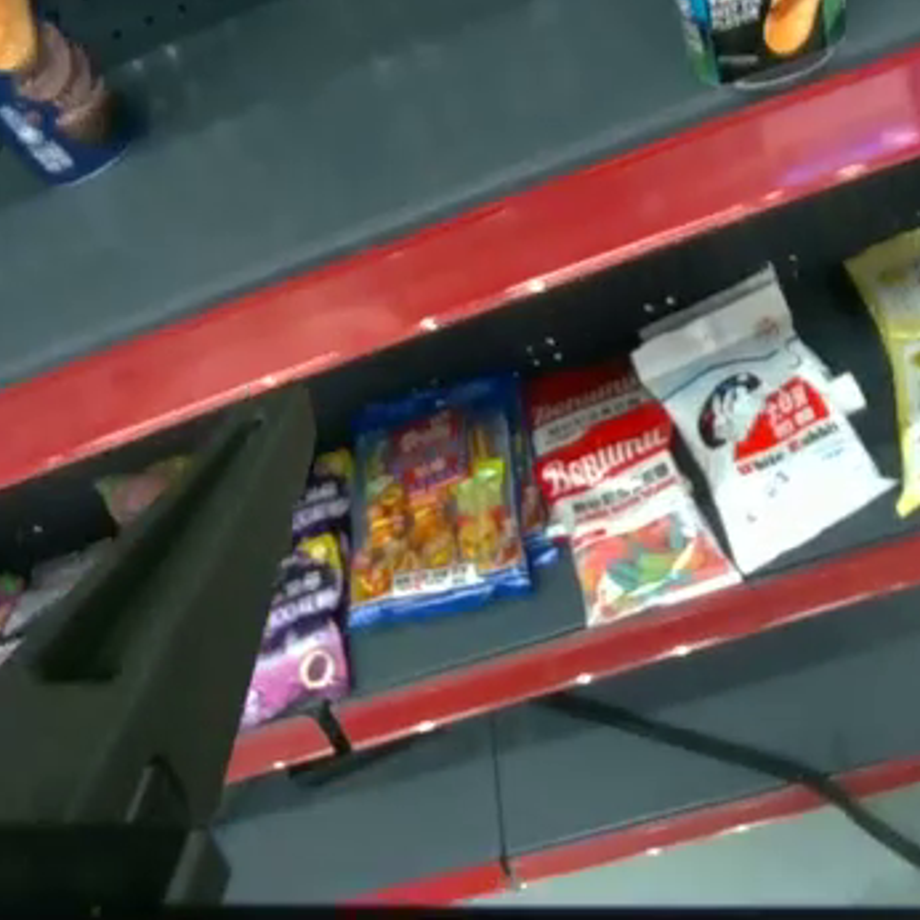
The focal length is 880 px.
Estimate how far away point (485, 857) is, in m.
1.006
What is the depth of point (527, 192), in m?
0.350
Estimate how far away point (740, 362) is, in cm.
73.4
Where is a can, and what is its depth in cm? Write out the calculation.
Location: (759, 6)
Endpoints: (684, 25), (844, 25)
Size in the image = 844 - 684 = 160 px
Actual size ~ 6.1 cm
Distance = focal length * actual size / size in the image = 880 * 6.1 / 160 = 33.5 cm
